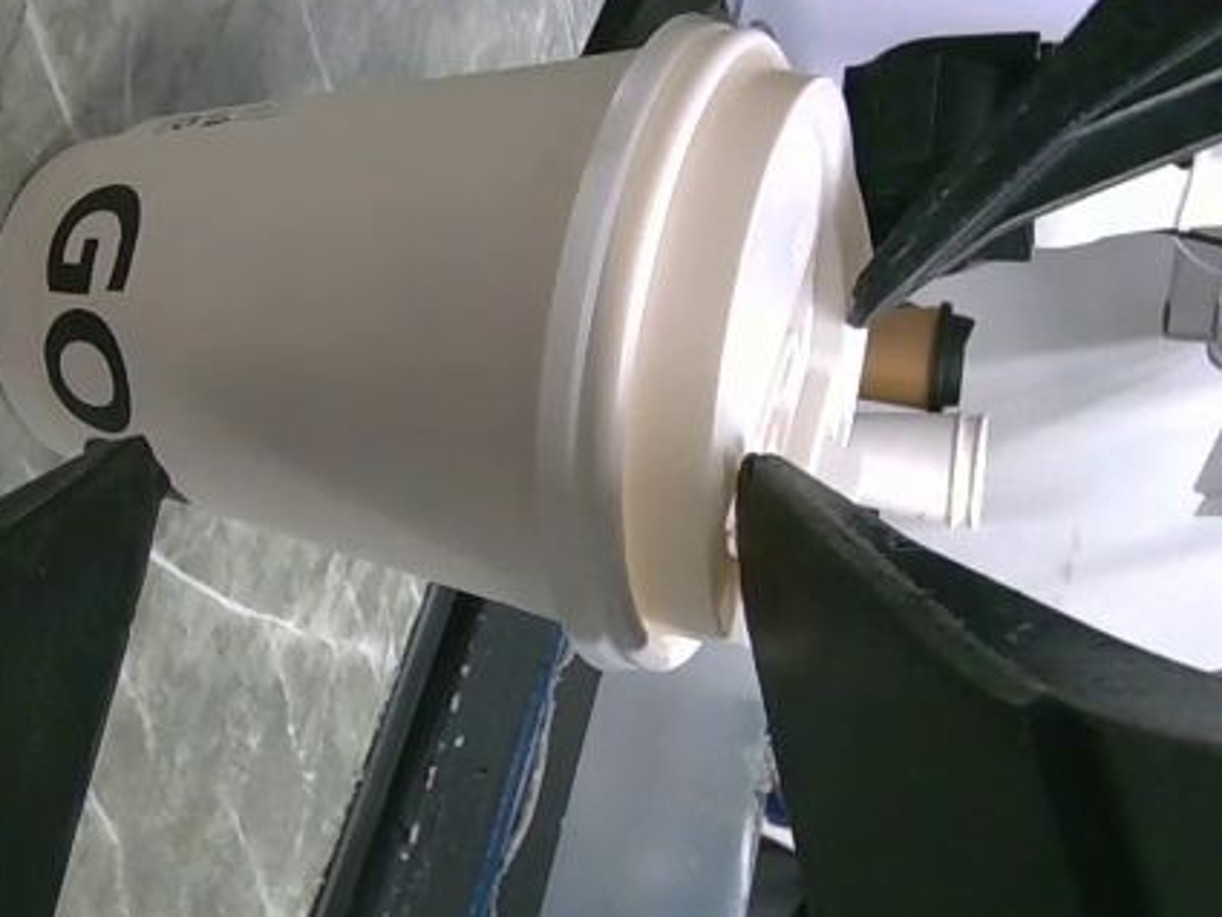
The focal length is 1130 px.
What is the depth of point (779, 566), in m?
0.126
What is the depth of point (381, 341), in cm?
13.8
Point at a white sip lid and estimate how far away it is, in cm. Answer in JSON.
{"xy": [701, 347], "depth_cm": 12.3}
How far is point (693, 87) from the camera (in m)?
0.130
